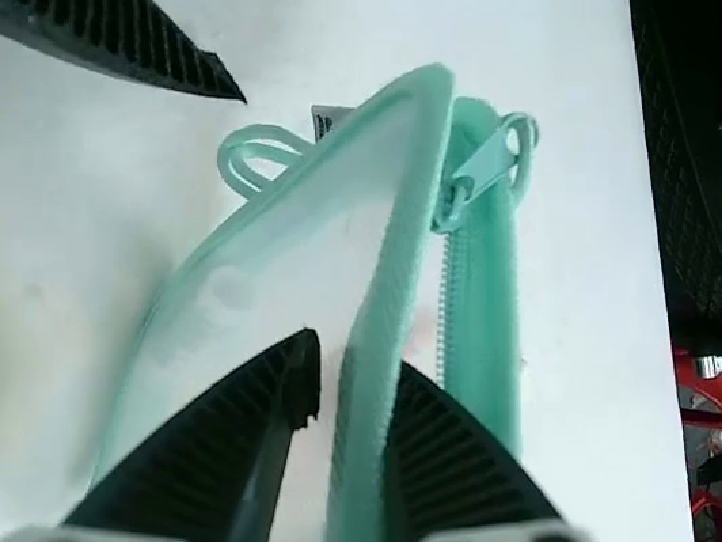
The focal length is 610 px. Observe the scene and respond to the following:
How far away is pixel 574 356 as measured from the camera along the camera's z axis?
0.392m

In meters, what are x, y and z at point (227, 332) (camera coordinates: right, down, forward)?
(-0.051, 0.024, 0.235)

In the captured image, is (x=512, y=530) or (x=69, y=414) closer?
(x=512, y=530)

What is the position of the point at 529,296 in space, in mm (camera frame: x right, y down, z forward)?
(103, 16, 371)

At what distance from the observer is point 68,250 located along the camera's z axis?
25.3cm

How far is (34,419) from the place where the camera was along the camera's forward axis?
0.254m

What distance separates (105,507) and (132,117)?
21.1 centimetres

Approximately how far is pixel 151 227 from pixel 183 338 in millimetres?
57

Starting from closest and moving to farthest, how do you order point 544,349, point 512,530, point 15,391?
point 512,530 → point 15,391 → point 544,349

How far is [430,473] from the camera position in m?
0.095

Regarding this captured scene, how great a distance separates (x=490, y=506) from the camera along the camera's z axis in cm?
8.8

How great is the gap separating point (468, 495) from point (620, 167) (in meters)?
0.354

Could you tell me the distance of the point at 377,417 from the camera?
108mm

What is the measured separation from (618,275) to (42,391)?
0.339 m

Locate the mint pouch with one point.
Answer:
(292, 268)

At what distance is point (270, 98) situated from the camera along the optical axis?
0.289 m

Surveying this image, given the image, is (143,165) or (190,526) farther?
(143,165)

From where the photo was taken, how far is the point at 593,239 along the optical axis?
390 millimetres
